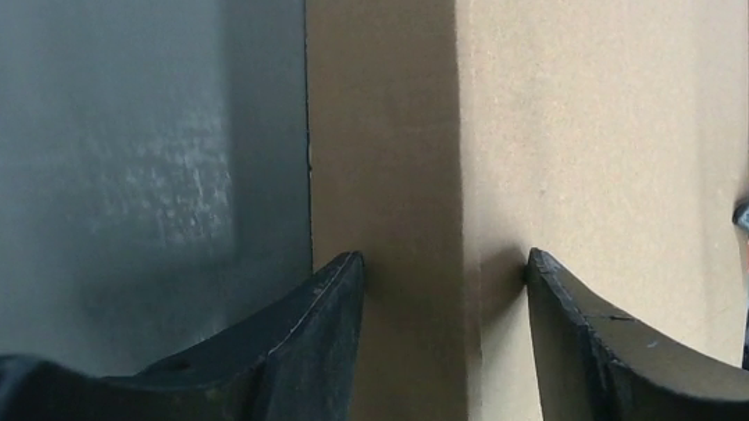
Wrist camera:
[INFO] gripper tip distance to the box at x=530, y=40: 6.6 cm.
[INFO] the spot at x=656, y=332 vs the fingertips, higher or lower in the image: Lower.
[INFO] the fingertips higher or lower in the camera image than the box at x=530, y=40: Lower.
